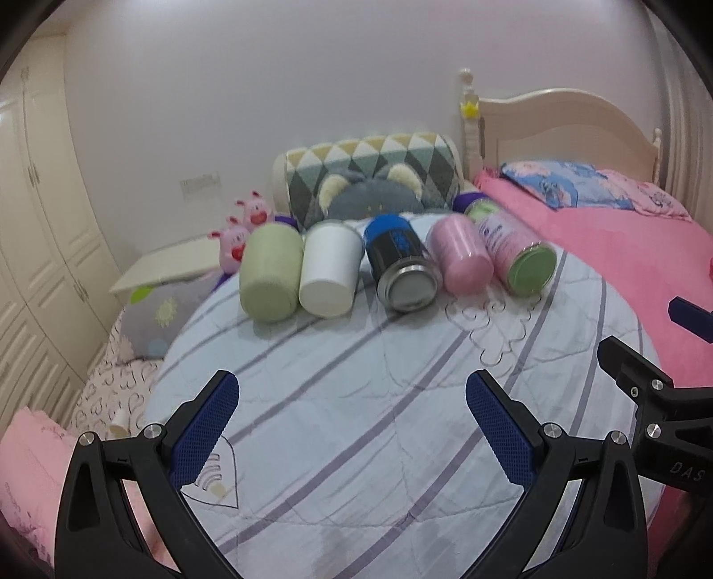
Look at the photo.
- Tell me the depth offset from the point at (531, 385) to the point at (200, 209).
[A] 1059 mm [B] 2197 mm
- [A] 1059 mm
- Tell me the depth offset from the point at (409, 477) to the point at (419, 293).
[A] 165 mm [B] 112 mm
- [B] 112 mm
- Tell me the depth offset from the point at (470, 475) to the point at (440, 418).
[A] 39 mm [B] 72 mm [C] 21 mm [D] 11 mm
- [A] 39 mm
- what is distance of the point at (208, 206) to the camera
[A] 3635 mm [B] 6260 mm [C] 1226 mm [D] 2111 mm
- [C] 1226 mm
